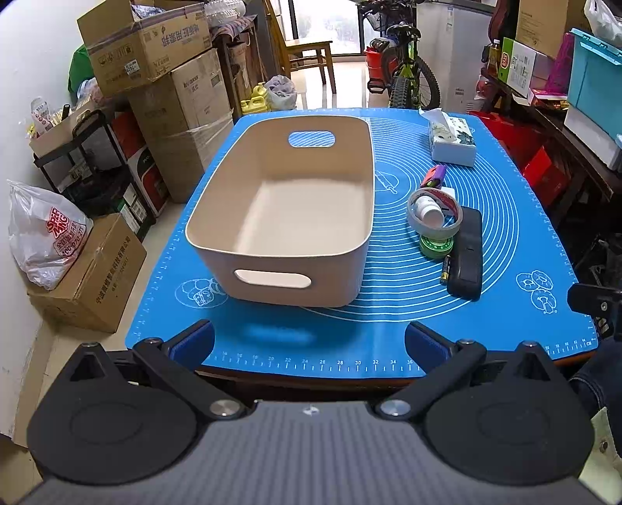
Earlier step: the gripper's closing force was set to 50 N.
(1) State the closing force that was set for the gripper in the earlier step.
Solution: The gripper's closing force was set to 50 N.
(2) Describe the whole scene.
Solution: A table covered with a blue patterned mat holds a large beige bin, with a tissue box, tape rolls and a black case to its right. Cardboard boxes and a white plastic bag are piled along the left wall, and more items are stored on the right. A bicycle and a wooden chair stand in the background, and the black gripper is at the bottom of the view.
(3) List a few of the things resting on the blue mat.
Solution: Beige bin, tissue box, tape rolls, black case
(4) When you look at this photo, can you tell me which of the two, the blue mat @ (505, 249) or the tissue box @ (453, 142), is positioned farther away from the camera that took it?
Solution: tissue box
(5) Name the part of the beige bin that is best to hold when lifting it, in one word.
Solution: Handles
